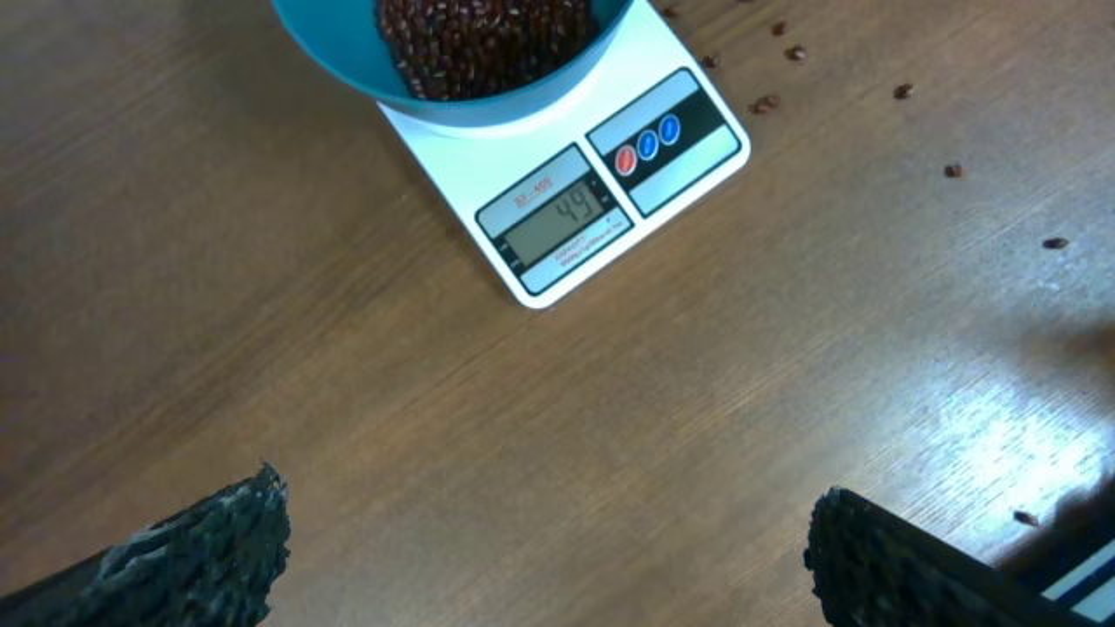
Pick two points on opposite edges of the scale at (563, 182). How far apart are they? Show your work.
Real size ≈ 15.2 cm
Opposite edges: (456, 212), (685, 50)
Size in the image = √((685 − 456)² + (212 − 50)²) = 281 px
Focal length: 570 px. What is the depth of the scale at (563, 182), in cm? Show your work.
Distance = focal length × real size / size in the image = 570 × 15.2 / 281 = 30.8 cm
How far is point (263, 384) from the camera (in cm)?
31.9
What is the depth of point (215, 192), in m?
0.332
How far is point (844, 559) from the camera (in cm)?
9.0
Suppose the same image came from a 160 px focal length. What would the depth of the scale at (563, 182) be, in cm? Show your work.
Distance = focal length × real size / size in the image = 160 × 15.2 / 281 = 8.7 cm
